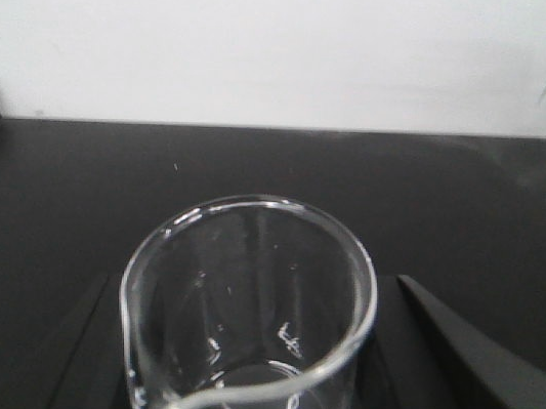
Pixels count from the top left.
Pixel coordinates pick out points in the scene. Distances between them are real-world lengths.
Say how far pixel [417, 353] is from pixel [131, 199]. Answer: 550 millimeters
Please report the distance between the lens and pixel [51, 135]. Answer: 715 millimeters
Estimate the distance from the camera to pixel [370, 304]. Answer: 99 millimeters
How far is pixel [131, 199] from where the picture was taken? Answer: 605 millimeters
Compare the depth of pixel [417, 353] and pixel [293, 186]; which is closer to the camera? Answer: pixel [417, 353]
